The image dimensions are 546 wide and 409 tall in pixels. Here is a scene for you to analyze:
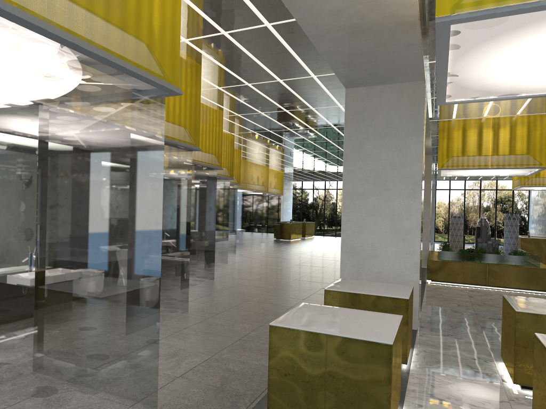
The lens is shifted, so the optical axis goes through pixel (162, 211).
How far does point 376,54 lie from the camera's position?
8225 millimetres

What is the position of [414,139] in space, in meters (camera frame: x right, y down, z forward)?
(5.46, -1.55, 9.84)

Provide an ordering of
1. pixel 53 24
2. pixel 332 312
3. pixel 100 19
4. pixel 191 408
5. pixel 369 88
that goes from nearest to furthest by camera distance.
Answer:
pixel 53 24 → pixel 100 19 → pixel 191 408 → pixel 332 312 → pixel 369 88

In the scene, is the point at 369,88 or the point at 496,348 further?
the point at 369,88

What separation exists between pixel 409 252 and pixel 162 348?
5.88 meters

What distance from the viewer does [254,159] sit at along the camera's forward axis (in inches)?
1213

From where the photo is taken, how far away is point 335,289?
25.4 ft

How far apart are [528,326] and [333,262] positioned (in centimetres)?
1682

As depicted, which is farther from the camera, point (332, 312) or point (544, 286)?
point (544, 286)

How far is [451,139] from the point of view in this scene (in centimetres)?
1615

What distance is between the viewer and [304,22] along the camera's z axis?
6.94 m

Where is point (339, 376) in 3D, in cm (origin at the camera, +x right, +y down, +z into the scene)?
(189, 177, 487)

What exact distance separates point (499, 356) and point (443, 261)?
9.49 meters

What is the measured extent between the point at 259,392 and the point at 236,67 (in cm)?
762

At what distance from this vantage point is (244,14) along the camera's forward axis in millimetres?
7959

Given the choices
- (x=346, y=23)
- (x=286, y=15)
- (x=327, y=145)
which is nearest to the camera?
(x=346, y=23)

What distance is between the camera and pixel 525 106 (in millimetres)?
13951

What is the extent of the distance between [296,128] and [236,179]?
695cm

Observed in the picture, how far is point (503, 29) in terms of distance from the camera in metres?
4.07

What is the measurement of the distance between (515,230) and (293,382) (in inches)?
682

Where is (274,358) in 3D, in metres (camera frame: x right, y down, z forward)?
(1.28, 1.70, 5.24)

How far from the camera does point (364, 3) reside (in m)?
6.28

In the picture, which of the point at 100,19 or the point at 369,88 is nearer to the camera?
the point at 100,19
